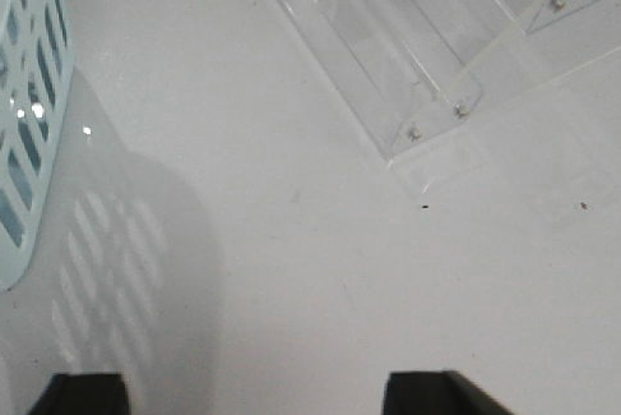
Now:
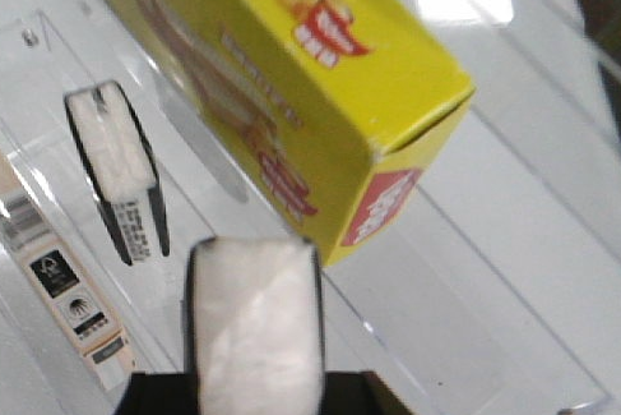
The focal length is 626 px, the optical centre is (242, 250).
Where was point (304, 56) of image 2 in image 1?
out of view
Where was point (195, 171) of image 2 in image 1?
out of view
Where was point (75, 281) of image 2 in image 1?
out of view
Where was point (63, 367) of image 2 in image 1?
out of view
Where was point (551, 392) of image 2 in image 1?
out of view
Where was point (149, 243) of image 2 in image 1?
out of view
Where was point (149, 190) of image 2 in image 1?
out of view
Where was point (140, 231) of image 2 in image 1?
out of view
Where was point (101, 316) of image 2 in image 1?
out of view
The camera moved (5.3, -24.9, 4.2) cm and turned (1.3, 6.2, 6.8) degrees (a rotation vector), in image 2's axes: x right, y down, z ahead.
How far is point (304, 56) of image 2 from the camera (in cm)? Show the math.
Match in image 1: out of view, so can't triangulate
Estimated depth ≈ 17.4 cm
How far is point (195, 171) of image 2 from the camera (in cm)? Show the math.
Match in image 1: out of view, so can't triangulate
Estimated depth ≈ 42.3 cm
